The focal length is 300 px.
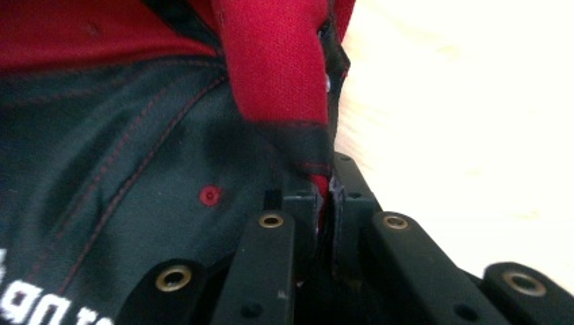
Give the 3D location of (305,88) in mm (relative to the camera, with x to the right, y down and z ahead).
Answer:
(5, -19, 76)

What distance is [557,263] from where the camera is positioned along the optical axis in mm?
134

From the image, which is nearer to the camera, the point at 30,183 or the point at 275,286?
the point at 275,286

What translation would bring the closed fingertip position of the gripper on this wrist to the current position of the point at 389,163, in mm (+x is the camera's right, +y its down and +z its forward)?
(40, -6, 27)

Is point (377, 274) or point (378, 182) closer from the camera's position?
point (377, 274)

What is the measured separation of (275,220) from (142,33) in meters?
0.087

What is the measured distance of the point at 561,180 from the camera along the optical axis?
0.150m

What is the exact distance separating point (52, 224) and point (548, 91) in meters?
0.248

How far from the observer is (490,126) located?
0.156 m

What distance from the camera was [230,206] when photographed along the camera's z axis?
0.098 m

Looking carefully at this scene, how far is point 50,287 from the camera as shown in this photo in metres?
0.083

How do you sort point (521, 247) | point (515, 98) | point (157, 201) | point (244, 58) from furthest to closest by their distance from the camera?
point (515, 98), point (521, 247), point (157, 201), point (244, 58)

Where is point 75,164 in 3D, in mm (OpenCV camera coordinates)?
(-69, 1, 95)

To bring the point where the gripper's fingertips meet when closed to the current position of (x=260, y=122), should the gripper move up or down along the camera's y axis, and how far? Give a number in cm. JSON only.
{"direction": "up", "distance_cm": 1.7}

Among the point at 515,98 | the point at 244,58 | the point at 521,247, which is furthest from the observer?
the point at 515,98

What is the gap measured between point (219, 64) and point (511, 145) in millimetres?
152

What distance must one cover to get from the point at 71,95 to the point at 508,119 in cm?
20.7

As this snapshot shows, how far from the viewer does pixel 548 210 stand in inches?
5.63

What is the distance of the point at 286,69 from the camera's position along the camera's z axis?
7.2 cm

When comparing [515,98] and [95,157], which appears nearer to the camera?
[95,157]

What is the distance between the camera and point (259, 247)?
0.061 metres

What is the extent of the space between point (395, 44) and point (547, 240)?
12.4 cm

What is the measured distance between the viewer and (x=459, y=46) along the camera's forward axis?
0.174m

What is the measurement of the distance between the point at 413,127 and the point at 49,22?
154 mm

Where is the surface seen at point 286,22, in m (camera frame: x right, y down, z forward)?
(0.000, -0.033, 0.069)

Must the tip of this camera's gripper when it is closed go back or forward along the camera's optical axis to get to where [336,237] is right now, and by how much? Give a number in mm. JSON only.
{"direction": "back", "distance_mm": 33}

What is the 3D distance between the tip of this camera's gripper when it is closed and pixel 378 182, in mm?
41
